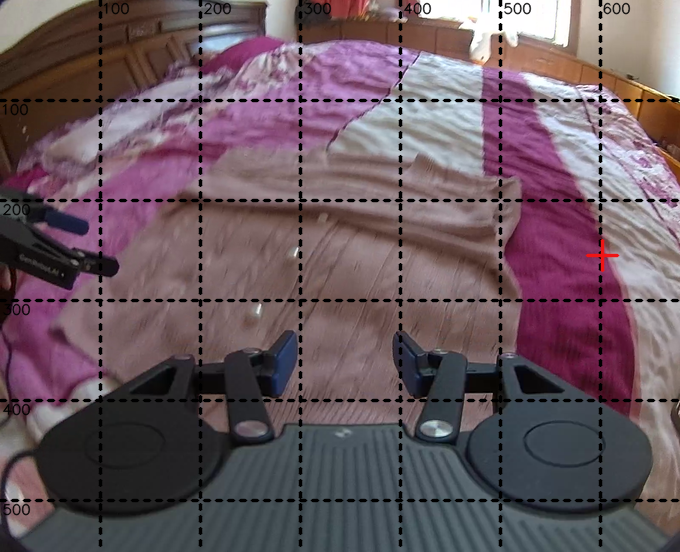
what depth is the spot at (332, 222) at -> about 34.7 cm
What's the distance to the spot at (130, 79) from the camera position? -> about 97.1 cm
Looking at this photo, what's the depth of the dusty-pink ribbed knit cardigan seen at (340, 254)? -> about 30.9 cm
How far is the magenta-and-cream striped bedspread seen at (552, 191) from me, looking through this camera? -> about 41.0 cm
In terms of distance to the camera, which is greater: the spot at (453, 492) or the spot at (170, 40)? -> the spot at (170, 40)
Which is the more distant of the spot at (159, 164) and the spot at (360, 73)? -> the spot at (360, 73)
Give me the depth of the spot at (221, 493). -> about 3.8 cm
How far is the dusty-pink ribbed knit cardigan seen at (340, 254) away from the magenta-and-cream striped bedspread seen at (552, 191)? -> about 36.3 cm
